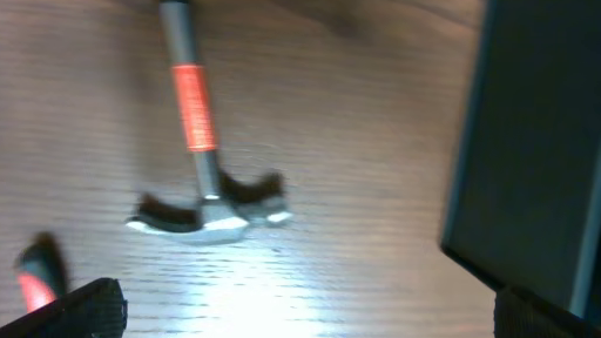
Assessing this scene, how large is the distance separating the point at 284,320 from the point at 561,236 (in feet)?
0.424

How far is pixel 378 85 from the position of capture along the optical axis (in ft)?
0.596

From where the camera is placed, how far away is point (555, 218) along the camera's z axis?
0.443 ft

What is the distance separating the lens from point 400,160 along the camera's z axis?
0.190 metres

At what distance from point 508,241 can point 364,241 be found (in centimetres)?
6.7

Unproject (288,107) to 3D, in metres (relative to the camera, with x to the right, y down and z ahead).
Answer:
(-0.006, -0.028, 0.176)

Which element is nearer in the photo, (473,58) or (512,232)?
(512,232)

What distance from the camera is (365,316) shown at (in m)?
0.201

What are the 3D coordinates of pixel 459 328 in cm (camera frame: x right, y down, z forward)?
(9.1, 9.1, 21.4)

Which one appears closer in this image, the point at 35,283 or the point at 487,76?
the point at 35,283

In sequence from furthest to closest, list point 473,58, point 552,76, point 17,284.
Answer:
1. point 473,58
2. point 17,284
3. point 552,76

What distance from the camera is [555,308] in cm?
7.7

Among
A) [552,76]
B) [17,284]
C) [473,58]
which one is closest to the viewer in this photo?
[552,76]

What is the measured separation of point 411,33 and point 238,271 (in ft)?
0.462

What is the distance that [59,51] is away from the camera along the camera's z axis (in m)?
0.155

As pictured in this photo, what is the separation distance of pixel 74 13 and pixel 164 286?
0.123 meters

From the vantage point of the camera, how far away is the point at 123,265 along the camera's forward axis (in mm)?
174

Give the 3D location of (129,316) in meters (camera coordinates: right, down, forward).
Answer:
(-0.079, 0.068, 0.178)

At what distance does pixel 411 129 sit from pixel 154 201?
0.414ft

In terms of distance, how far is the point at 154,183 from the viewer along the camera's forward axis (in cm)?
17.0

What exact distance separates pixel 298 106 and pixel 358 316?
0.114 metres

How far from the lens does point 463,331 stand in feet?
0.705
